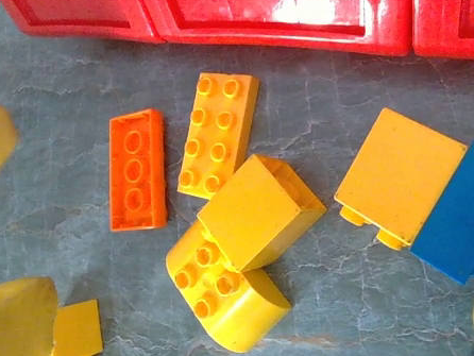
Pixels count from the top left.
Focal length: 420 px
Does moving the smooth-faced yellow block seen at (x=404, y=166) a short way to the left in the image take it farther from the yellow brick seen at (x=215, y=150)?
no
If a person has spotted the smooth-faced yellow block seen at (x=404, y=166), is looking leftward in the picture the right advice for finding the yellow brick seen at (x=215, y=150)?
yes
